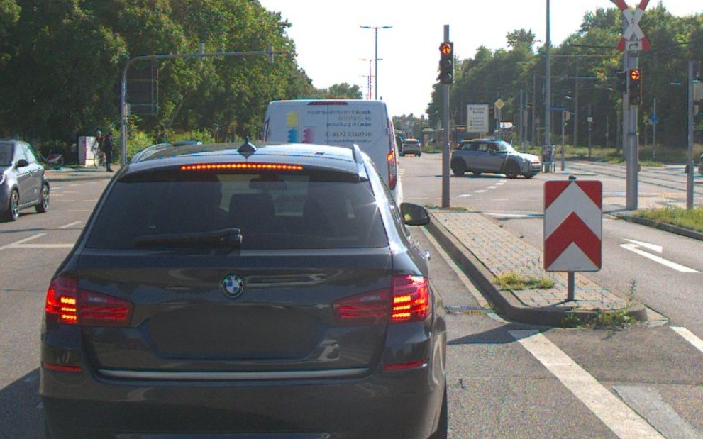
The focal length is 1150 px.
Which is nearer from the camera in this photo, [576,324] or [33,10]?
[576,324]

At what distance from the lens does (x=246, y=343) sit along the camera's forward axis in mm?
4591

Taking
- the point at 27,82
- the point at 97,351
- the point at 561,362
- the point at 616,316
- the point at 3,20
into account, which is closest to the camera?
the point at 97,351

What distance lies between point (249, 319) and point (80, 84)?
52.8m

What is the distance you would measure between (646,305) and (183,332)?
19.7 ft

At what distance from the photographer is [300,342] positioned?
180 inches

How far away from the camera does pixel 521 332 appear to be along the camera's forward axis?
30.6 ft

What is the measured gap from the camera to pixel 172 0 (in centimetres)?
6579

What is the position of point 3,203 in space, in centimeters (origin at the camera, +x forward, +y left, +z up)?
(2234, 676, 31)

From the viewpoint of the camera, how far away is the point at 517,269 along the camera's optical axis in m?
12.3

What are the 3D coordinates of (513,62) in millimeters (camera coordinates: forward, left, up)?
(9924, -1414, 1301)

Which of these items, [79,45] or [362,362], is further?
[79,45]

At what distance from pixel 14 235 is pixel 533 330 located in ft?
39.6

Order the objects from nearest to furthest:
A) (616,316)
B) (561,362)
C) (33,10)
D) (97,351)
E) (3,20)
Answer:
(97,351), (561,362), (616,316), (3,20), (33,10)

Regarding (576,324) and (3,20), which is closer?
(576,324)

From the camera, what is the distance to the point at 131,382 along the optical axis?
4529mm

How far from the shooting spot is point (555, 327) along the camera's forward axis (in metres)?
9.30

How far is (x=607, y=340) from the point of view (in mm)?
8870

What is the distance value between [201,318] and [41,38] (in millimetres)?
63093

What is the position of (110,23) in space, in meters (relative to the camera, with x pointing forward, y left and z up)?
(56.57, 12.00, 9.28)

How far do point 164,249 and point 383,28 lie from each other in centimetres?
7399

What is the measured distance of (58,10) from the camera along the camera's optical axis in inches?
2145

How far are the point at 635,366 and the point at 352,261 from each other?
3.96 metres
